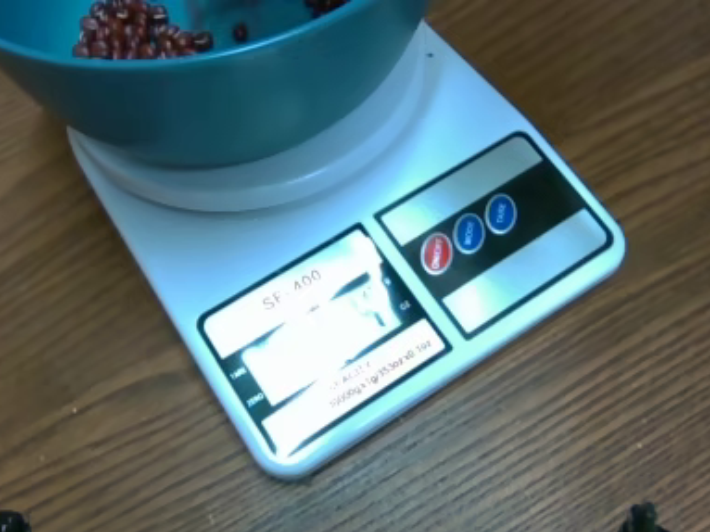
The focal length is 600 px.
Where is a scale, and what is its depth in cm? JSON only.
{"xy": [358, 258], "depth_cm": 20.9}
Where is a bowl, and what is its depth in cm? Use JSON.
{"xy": [219, 108], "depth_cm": 16.0}
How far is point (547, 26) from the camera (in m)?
0.275
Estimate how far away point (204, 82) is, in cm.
14.8
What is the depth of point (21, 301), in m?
0.235
